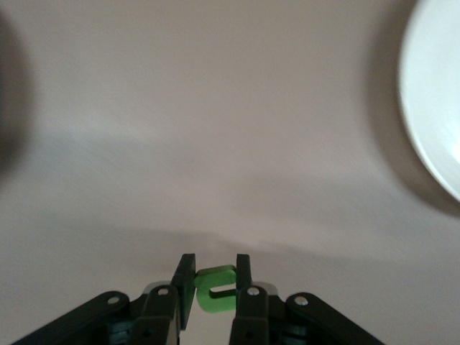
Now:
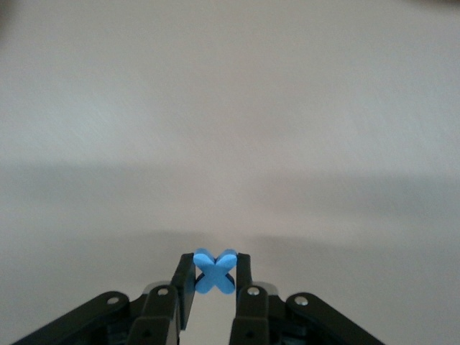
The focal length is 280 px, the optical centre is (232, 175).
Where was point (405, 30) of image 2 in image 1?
[421, 235]
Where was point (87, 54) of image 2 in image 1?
[88, 215]
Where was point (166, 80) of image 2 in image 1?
[169, 254]
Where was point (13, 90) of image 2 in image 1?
[4, 241]
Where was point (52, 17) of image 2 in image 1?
[57, 172]
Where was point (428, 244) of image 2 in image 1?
out of view
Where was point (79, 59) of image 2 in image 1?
[79, 218]
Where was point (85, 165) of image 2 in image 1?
hidden
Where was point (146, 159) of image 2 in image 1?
hidden
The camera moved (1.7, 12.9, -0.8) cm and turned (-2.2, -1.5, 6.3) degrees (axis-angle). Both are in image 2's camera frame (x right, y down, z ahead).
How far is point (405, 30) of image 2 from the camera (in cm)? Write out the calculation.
Match in image 1: (421, 235)
Lens distortion: small
Without the rotation = (421, 235) rotated by (2.2, 1.5, -6.3) degrees = (436, 203)
Disparity in y = 203 - 30 = 173 px
Pixels from centre = 203 - 175 = 28 px
Depth = (focal length * move down - pixels from centre * move ahead) / disparity = (280 * 12.9 - 28 * (-0.8)) / 173 = (3612 - (-22.4)) / 173 = 3634.4 / 173 = 21.0 cm
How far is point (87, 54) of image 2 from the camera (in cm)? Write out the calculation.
Match in image 1: (88, 215)
Lens distortion: small
Without the rotation = (88, 215) rotated by (2.2, 1.5, -6.3) degrees = (102, 219)
Disparity in y = 219 - 54 = 165 px
Pixels from centre = 219 - 175 = 44 px
Depth = (focal length * move down - pixels from centre * move ahead) / disparity = (280 * 12.9 - 44 * (-0.8)) / 165 = (3612 - (-35.2)) / 165 = 3647.2 / 165 = 22.1 cm
